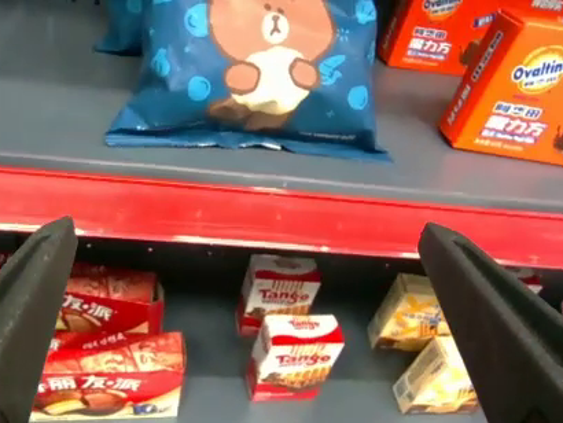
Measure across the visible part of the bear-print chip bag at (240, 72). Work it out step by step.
Physical size ≈ 16.5 cm
Edges: (142, 68), (370, 79)
Size in pixels = √((370 - 142)² + (79 - 68)²) = 228 px
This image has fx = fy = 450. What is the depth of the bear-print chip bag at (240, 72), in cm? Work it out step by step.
Depth = focal length × physical size / size in pixels = 450 × 16.5 / 228 = 32.6 cm
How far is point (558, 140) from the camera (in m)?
0.38
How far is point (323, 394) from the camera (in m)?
0.67
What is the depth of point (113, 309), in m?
0.61
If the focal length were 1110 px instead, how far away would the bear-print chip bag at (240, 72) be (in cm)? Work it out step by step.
Depth = focal length × physical size / size in pixels = 1110 × 16.5 / 228 = 80.3 cm
